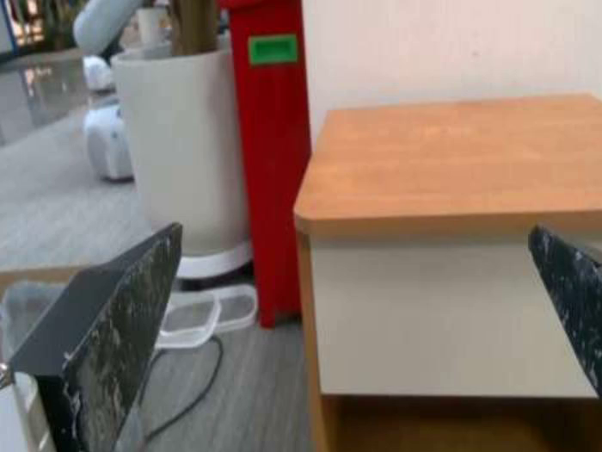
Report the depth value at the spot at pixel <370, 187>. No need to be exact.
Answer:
around 41 cm
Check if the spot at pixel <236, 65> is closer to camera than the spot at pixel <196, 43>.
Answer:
yes
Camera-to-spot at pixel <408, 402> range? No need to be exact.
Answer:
around 72 cm
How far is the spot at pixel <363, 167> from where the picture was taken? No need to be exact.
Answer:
around 45 cm
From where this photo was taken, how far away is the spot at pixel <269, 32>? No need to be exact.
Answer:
around 82 cm
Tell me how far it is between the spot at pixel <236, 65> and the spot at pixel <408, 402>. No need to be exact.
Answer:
around 58 cm
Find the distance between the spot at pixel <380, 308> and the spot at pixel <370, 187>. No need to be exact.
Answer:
around 9 cm
